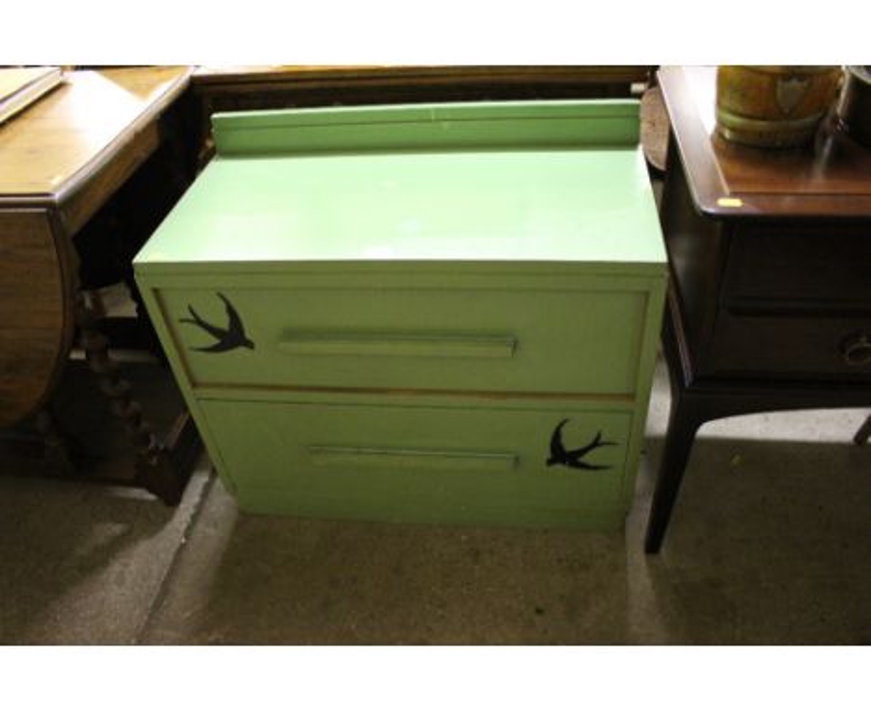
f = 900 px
Prompt: Say the depth of the drawer handle at x=399, y=345.
A. 2.55 m
B. 1.31 m
Response: B

Prompt: Is the green painted chest of drawers further away from the camera than the lower drawer at x=425, y=464?
A. Yes
B. No
Response: B

Prompt: Estimate the true distance between the green painted chest of drawers at x=417, y=309 and point x=726, y=384.
A. 0.24 m
B. 0.45 m
Response: B

Prompt: From this vantage point, how far off is the upper drawer at x=408, y=339?
A. 1.31 m
B. 0.34 m
C. 0.67 m
D. 2.56 m
Response: A

Prompt: How far apart are the drawer handle at x=399, y=345 and point x=127, y=116 in real space, point to point?
A. 0.60 m
B. 0.85 m
C. 1.21 m
Response: A

Prompt: Camera-to-point x=127, y=116 range?
A. 1.46 m
B. 3.14 m
Response: A

Prompt: depth from camera for point x=600, y=196
A. 5.72 m
B. 11.93 m
C. 2.74 m
D. 1.32 m
Response: D

Prompt: I want to know how far point x=726, y=384 is from the camera.
A. 1.27 m
B. 0.77 m
C. 0.46 m
D. 0.28 m
Response: A

